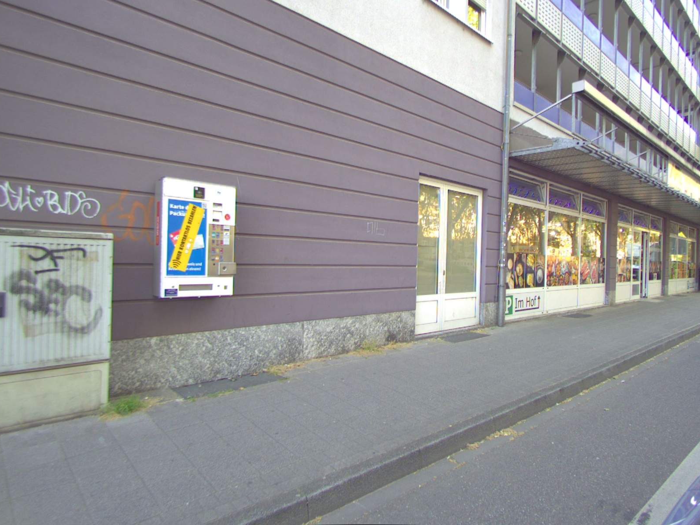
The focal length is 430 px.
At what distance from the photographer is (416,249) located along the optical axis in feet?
21.3

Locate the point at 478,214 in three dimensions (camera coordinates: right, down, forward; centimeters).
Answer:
(235, -84, 779)

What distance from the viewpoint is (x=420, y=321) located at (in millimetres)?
6766

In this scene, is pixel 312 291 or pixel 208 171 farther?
pixel 312 291

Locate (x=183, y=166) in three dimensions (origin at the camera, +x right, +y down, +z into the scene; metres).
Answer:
(-1.57, -0.87, 4.18)

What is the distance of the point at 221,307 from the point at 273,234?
96 centimetres

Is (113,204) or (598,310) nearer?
(113,204)

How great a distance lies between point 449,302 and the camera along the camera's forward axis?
23.9ft

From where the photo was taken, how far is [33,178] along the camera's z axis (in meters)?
3.48

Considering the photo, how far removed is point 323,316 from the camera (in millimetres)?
5351

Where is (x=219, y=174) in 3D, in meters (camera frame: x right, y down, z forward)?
(-1.31, -0.86, 4.45)

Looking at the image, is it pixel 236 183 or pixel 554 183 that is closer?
pixel 236 183

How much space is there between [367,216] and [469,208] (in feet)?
8.80

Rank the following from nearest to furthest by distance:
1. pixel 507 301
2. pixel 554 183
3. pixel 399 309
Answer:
pixel 399 309, pixel 507 301, pixel 554 183

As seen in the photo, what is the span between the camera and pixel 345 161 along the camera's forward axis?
5.53 metres

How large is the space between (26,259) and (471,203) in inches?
254

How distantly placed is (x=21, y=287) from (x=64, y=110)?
4.64ft

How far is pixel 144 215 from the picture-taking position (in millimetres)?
4000

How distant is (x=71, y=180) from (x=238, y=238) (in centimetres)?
151

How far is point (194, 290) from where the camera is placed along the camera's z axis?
13.2ft

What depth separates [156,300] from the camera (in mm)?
4070

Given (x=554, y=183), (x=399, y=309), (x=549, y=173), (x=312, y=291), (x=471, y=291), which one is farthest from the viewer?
(x=554, y=183)

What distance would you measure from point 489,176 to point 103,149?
20.2 feet
